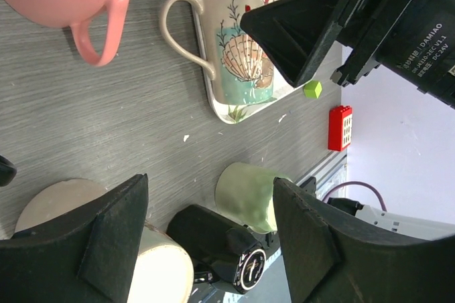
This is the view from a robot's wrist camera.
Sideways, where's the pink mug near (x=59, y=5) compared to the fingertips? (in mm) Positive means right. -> -101
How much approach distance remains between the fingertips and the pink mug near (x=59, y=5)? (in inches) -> 4.4
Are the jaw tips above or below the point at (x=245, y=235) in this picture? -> above
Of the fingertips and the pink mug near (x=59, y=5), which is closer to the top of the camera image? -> the pink mug near (x=59, y=5)
